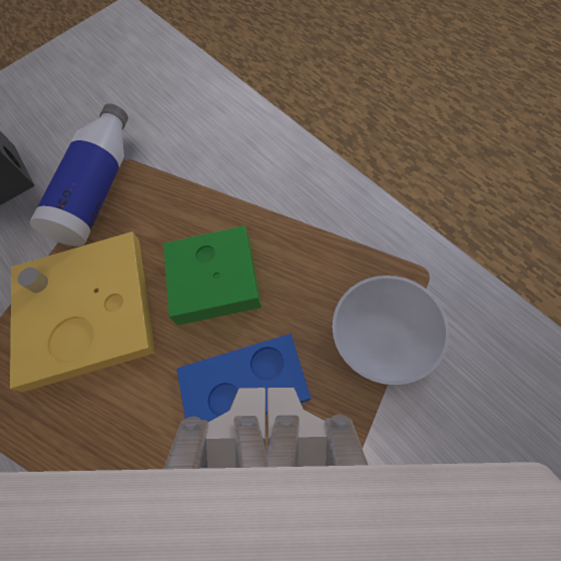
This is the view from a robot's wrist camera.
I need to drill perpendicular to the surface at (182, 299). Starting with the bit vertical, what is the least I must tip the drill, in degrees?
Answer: About 0°.
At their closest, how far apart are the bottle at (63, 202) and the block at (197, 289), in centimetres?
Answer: About 9.1 centimeters.
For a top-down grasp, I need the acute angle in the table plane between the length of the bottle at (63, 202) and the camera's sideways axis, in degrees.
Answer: About 78°.
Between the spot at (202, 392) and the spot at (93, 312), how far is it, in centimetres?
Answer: About 13.9 centimeters.
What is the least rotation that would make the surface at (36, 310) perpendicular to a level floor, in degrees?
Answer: About 90°.
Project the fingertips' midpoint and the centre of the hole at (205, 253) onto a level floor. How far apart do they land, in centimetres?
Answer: About 20.3 centimeters.
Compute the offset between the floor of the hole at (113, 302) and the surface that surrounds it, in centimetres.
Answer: About 0.4 centimeters.
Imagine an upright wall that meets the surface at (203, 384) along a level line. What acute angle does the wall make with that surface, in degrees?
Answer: About 90°.
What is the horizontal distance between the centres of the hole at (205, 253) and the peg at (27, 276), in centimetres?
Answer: About 17.9 centimeters.
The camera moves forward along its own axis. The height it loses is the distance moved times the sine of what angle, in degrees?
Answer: About 65°.
